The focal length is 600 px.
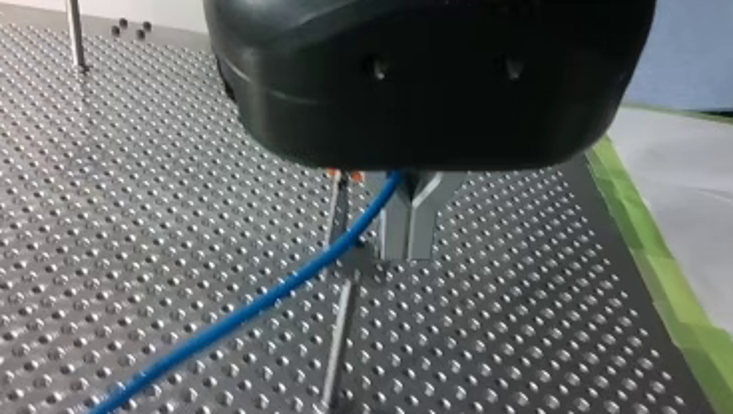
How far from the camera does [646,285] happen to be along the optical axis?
19.60 inches

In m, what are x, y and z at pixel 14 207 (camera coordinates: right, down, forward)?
(-0.261, 0.001, 0.450)

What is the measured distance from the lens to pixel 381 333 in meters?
0.405

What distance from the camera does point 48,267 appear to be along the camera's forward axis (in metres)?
0.409

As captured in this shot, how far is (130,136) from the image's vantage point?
55.8cm

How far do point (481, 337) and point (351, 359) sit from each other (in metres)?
0.095

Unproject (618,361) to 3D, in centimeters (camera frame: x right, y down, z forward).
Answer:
(17.6, 10.8, 42.3)

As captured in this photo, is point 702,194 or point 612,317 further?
point 702,194

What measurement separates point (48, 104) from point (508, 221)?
0.448 metres

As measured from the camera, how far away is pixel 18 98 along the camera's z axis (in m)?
0.582

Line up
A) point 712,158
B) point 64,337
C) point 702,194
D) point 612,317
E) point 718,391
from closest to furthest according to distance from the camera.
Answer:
point 64,337, point 718,391, point 612,317, point 702,194, point 712,158

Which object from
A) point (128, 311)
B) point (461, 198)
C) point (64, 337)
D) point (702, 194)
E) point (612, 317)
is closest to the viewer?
point (64, 337)

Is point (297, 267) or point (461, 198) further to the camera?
point (461, 198)

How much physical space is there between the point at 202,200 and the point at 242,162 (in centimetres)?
6.7

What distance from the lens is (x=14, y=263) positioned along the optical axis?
0.405m

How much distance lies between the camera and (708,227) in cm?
59.6

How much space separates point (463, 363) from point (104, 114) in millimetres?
413

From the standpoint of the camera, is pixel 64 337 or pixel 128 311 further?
pixel 128 311

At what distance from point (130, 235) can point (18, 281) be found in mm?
79

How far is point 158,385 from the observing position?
1.136 ft

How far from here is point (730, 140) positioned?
794 millimetres

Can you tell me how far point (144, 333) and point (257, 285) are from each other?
0.082 meters

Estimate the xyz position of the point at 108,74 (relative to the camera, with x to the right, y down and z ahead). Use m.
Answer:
(-0.276, -0.142, 0.651)
